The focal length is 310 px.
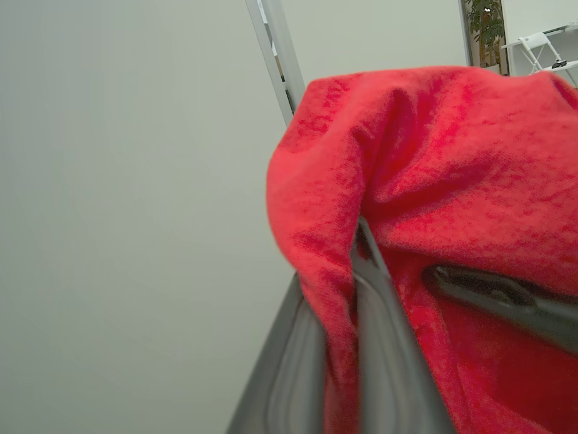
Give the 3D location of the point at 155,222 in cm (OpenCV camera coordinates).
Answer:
(-22.8, 0.9, 55.7)

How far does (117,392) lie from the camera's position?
1.751ft

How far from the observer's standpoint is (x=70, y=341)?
19.50 inches

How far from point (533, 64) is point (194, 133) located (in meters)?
3.30

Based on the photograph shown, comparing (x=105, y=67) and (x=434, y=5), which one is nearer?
(x=105, y=67)

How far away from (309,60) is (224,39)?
21.3cm

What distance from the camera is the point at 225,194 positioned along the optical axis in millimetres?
629

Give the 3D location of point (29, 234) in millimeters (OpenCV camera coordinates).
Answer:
(-360, 24, 458)

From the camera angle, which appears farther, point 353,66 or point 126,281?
point 353,66

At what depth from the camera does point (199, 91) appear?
57.7 centimetres

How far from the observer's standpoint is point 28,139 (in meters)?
0.45

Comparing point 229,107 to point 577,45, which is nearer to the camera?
point 229,107

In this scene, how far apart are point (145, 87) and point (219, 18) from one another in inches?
7.62

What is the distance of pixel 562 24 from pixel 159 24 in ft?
11.39

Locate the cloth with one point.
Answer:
(322,211)

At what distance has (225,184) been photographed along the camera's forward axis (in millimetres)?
628

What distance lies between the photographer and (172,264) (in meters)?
0.58

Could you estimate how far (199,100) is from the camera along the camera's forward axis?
1.905 ft
